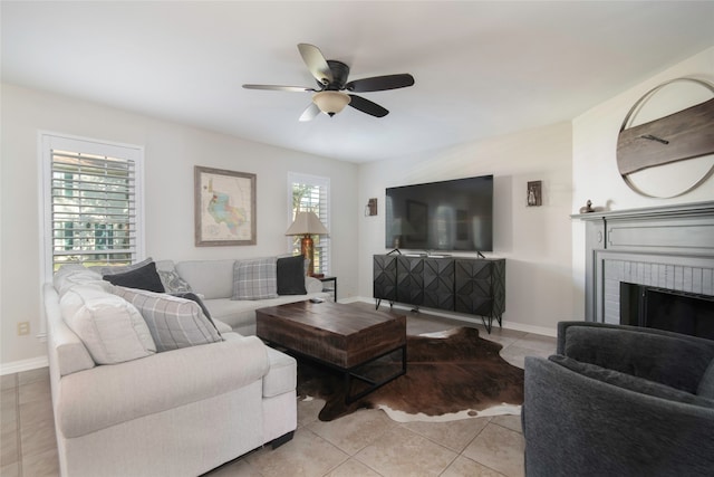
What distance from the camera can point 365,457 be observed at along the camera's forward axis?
5.85 feet

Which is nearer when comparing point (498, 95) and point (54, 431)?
point (54, 431)

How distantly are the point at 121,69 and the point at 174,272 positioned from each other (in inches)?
77.0

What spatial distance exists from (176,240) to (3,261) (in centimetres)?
140

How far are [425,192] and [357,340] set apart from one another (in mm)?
2949

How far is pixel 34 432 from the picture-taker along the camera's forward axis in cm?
200

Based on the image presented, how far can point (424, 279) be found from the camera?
4496 mm

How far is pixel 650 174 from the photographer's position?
2.69 meters

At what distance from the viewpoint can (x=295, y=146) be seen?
4801 millimetres

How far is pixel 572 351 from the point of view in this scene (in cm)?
171

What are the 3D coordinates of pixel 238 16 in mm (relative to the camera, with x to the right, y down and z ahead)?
(-706, -1320, 1948)

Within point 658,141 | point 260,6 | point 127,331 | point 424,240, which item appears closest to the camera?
point 127,331

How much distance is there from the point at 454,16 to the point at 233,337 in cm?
225

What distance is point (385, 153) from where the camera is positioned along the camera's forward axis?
5195 millimetres

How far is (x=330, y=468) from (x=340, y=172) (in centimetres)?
464

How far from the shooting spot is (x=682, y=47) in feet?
7.41

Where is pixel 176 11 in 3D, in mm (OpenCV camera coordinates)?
(-1048, -1317, 1906)

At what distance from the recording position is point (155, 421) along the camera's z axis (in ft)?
4.60

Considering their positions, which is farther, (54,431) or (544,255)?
(544,255)

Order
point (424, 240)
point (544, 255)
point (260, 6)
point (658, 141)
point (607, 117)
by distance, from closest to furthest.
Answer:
point (260, 6), point (658, 141), point (607, 117), point (544, 255), point (424, 240)

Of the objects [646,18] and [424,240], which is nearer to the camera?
[646,18]

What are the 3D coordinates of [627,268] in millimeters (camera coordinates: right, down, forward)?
(2312, 257, 2801)

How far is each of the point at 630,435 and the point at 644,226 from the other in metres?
2.38
